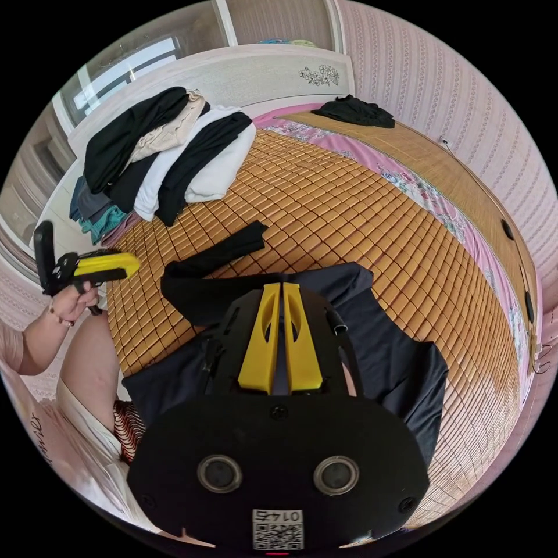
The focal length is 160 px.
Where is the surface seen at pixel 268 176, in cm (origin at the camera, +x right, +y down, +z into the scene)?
(-2.7, -29.9, 39.4)

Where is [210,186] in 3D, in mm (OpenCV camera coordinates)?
(-158, -226, 319)

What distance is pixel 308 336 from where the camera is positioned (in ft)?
0.248

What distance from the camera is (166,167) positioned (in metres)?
0.237

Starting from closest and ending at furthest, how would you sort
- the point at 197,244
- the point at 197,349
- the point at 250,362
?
the point at 250,362 → the point at 197,349 → the point at 197,244

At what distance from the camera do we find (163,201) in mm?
297

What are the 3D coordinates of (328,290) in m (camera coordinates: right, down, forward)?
(0.079, 0.009, 0.252)

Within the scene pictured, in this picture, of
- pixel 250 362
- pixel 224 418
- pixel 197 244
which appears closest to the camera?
pixel 224 418

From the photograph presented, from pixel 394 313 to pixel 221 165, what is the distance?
1.588 feet

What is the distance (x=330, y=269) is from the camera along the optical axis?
25.0cm

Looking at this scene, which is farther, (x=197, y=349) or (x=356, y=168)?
(x=356, y=168)

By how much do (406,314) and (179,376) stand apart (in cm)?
41.2

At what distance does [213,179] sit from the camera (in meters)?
0.318

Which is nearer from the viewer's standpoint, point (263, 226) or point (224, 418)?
point (224, 418)

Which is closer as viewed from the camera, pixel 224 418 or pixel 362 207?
pixel 224 418

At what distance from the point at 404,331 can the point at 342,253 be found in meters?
0.182

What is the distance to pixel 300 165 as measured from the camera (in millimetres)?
405

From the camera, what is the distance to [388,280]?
26.1 cm

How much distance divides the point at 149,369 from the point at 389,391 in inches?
17.11

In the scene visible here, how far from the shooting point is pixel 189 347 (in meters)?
0.244

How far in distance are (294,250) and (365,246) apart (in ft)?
0.465

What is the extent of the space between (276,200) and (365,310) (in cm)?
30.0

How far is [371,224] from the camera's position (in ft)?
1.007
